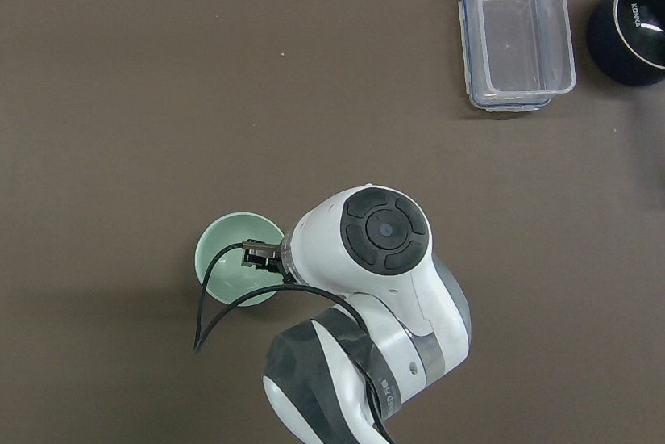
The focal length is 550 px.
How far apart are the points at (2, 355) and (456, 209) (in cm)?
72.1
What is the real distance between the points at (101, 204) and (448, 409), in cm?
60.9
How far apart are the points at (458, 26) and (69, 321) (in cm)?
76.4
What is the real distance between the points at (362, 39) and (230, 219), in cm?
36.2
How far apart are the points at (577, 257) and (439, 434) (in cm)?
34.2
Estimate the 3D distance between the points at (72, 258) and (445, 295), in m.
0.592
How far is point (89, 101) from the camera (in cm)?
88.0
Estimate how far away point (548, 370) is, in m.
0.830
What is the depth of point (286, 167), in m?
0.869
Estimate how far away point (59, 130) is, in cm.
87.6
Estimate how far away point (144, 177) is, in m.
0.866
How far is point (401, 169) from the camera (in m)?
0.867
